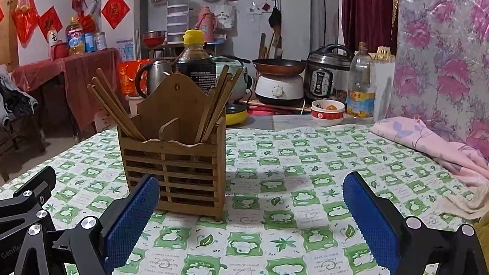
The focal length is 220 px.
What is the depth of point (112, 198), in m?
0.304
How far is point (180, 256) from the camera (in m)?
0.215
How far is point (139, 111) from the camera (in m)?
0.321
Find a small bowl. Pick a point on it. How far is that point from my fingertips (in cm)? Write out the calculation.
Where the fingertips would meet: pixel (253, 173), depth ≈ 12.9 cm
Small bowl: pixel (327, 117), depth ≈ 70.4 cm
Ahead = object depth - fingertip depth = 70.4 - 12.9 = 57.5 cm
Right of the fingertips ≈ 24.5 cm
Down from the fingertips ≈ -1.7 cm
Total distance = √(ahead² + right² + down²) = √(57.5² + 24.5² + (-1.7)²) = 62.5 cm
